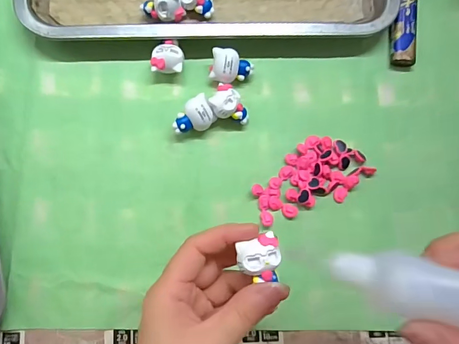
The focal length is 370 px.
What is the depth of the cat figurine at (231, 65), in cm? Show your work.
Edge pixels: (209, 67), (253, 67)
True size ≈ 3.5 cm
Size in the image = 253 - 209 = 44 px
Depth = focal length * true size / size in the image = 370 * 3.5 / 44 = 29.4 cm
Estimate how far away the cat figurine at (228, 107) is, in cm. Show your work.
Edge pixels: (228, 84), (228, 119)
True size ≈ 2.8 cm
Size in the image = 119 - 84 = 35 px
Depth = focal length * true size / size in the image = 370 * 2.8 / 35 = 29.6 cm
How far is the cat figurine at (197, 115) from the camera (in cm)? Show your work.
Edge pixels: (172, 127), (211, 108)
True size ≈ 3.4 cm
Size in the image = sqrt((211 - 172)^2 + (127 - 108)^2) = 43 px
Depth = focal length * true size / size in the image = 370 * 3.4 / 43 = 29.3 cm
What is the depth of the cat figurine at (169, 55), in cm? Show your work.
Edge pixels: (150, 58), (184, 58)
True size ≈ 2.8 cm
Size in the image = 184 - 150 = 34 px
Depth = focal length * true size / size in the image = 370 * 2.8 / 34 = 30.5 cm
